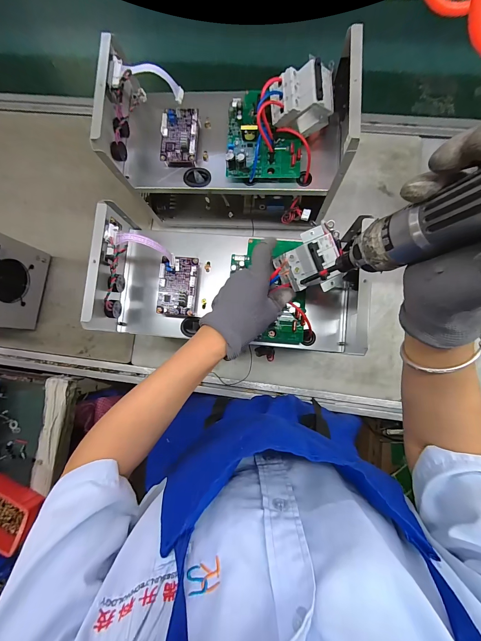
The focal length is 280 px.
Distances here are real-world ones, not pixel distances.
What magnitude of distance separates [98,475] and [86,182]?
0.721 meters

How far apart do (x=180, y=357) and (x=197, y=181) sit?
0.332 meters

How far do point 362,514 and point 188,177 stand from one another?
512mm

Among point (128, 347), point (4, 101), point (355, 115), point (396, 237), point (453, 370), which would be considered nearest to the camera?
point (396, 237)

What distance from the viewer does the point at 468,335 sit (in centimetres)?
20.5

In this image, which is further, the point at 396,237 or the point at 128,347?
the point at 128,347

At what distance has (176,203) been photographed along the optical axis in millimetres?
661

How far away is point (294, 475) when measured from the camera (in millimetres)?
278

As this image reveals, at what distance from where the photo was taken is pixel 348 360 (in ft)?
1.967

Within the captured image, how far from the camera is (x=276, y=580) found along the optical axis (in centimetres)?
17.9

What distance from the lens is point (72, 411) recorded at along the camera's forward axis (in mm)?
635

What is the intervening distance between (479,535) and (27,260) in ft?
2.618

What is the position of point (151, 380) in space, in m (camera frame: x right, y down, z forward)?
(-0.099, 0.067, 0.311)

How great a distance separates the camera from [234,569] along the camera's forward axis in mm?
182

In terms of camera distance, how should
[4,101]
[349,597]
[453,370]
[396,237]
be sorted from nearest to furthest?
[349,597]
[396,237]
[453,370]
[4,101]

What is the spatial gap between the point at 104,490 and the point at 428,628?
0.253 metres

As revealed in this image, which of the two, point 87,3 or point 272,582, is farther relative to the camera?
point 87,3

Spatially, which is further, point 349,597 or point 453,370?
point 453,370

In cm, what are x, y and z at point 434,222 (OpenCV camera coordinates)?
(12.5, -6.4, 18.0)

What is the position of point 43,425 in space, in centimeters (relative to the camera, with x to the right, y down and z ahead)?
(-43.5, 23.1, 61.3)

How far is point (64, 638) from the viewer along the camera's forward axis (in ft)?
0.538

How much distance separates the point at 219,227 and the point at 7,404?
0.631 meters

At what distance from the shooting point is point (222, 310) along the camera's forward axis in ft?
1.028
